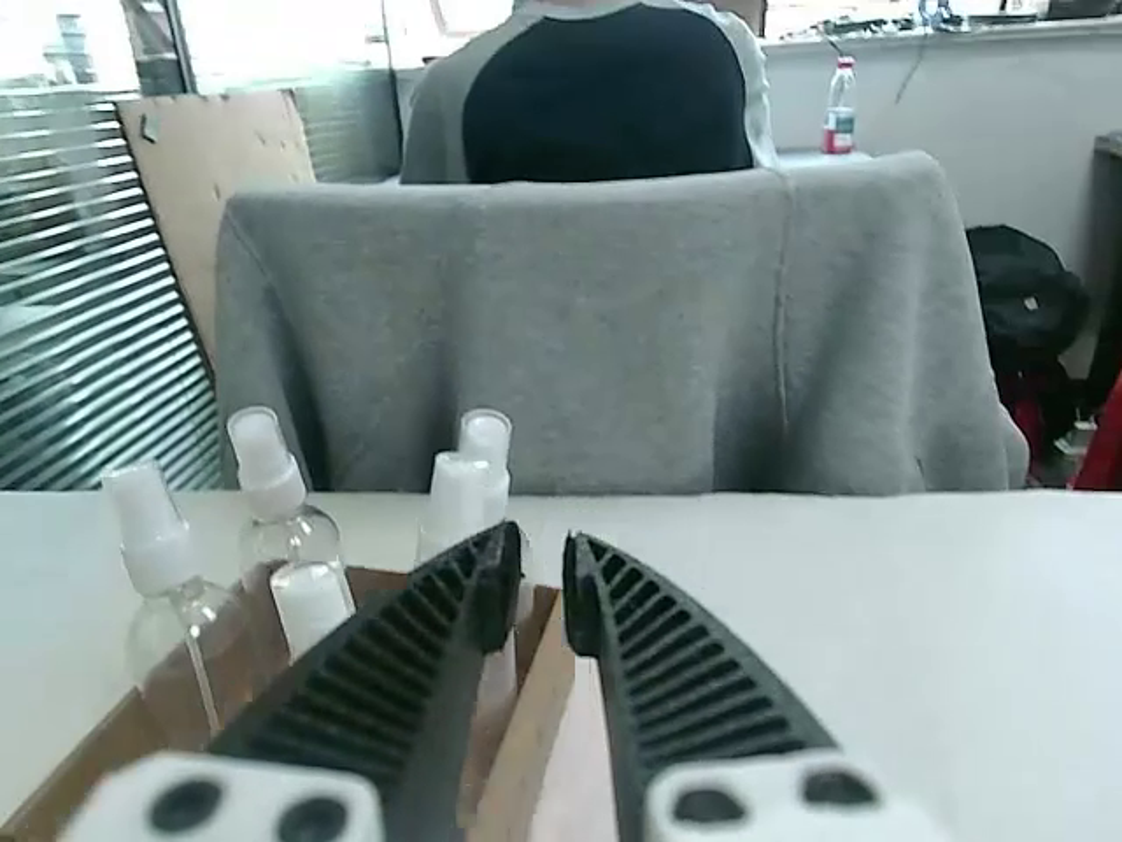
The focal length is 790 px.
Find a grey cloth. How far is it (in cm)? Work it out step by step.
Position in the image: (596, 316)
Edge pixels: (218, 355), (980, 320)
Apparent size = sqrt((980 - 218)**2 + (355 - 320)**2) = 763 px
Physical size ~ 47.6 cm
Depth = focal length * physical size / apparent size = 790 * 47.6 / 763 = 49.3 cm
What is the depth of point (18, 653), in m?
0.408
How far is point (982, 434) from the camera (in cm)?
50.7
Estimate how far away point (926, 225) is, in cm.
44.3
